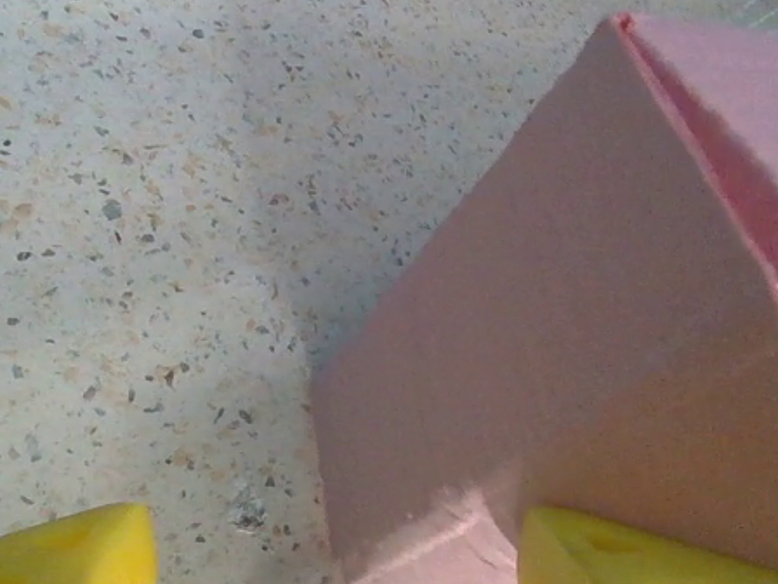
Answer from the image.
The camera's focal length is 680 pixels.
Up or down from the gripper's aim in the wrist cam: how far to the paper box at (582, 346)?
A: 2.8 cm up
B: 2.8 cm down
A: 2.8 cm up
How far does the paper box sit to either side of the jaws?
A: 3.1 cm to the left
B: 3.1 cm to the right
B: 3.1 cm to the right
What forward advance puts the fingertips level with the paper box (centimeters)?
0.6 cm
